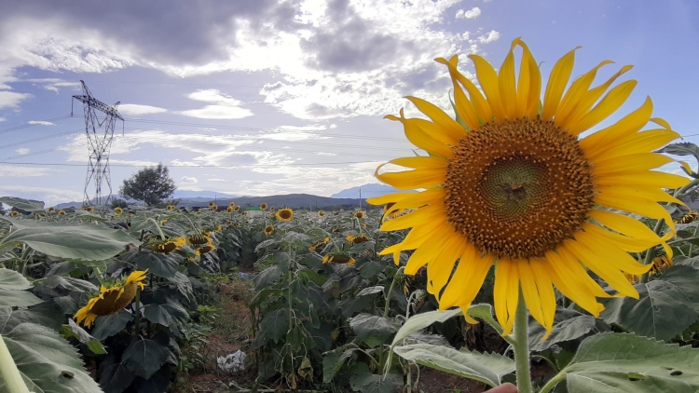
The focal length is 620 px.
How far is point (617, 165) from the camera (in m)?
0.55
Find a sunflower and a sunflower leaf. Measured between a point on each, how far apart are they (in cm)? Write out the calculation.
Sunflower: pixel (531, 187), depth ≈ 56.8 cm
Sunflower leaf: pixel (459, 361), depth ≈ 59.8 cm
Offset in the image plane ≈ 17.9 cm
Depth offset = 59.8 - 56.8 = 3.0 cm
Total distance = √(offset in the image plane² + depth offset²) = √(17.9² + 3.0²) = 18.1 cm
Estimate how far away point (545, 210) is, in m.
0.56
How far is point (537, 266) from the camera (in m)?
0.57
